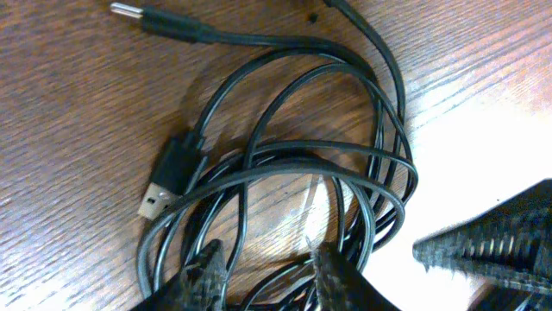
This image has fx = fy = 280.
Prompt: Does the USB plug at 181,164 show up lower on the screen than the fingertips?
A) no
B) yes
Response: A

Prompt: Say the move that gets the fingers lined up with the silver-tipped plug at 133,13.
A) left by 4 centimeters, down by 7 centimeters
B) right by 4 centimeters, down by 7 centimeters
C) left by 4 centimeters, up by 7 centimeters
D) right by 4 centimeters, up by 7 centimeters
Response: C

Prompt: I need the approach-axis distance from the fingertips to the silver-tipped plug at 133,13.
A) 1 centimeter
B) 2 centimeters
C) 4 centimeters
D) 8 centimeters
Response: B

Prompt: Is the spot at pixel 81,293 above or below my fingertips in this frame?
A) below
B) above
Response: A

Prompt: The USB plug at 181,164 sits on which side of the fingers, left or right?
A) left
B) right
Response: A

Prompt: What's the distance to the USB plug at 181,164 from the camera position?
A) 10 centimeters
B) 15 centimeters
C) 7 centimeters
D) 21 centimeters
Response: A

